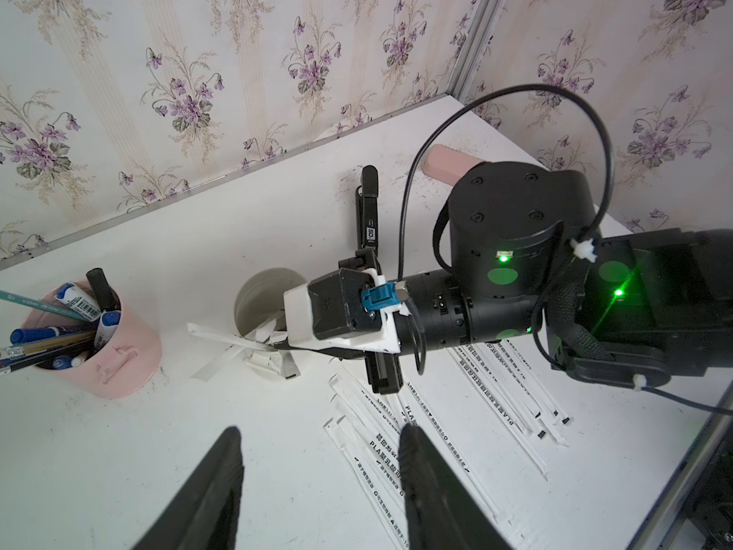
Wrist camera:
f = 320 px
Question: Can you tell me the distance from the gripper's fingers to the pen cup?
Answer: 13 inches.

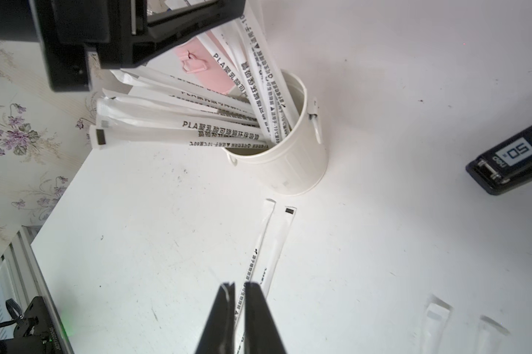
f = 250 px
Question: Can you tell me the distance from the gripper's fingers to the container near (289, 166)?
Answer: 6 inches.

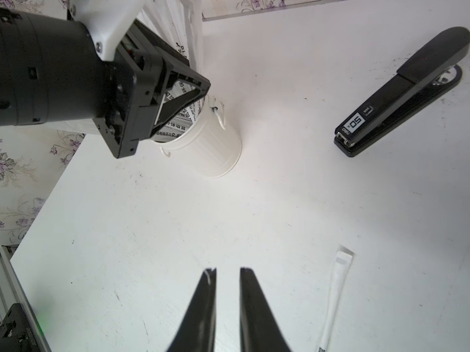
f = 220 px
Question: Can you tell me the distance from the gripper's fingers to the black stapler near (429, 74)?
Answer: 11 inches.

